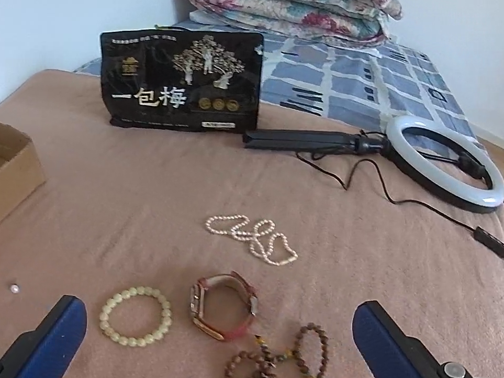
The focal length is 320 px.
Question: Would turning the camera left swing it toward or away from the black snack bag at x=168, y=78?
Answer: toward

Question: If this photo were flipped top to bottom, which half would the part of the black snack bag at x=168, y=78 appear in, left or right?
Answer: left

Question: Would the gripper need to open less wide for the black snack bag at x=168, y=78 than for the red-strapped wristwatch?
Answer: no

